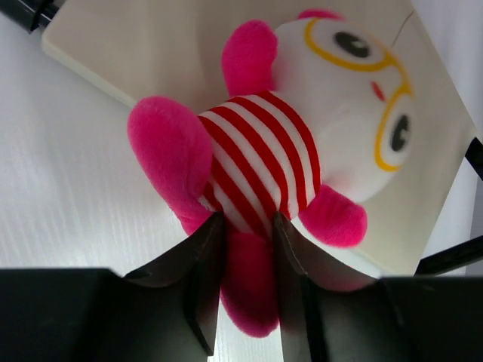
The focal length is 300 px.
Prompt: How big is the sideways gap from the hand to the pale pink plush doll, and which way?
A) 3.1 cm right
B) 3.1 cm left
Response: A

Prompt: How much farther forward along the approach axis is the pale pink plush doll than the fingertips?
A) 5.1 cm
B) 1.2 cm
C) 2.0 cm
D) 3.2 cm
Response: D

